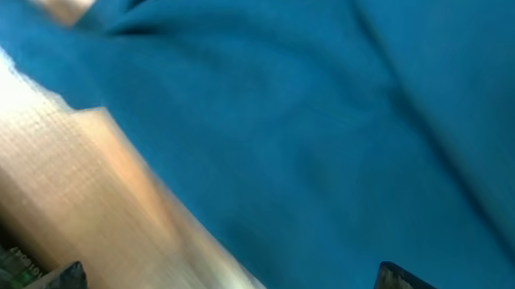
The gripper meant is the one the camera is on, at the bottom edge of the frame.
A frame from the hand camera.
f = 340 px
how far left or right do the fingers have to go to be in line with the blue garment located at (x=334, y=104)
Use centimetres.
6.1 centimeters right
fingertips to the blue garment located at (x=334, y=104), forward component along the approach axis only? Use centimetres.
12.4 centimeters
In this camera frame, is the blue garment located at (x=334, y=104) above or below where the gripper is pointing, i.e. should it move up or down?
up
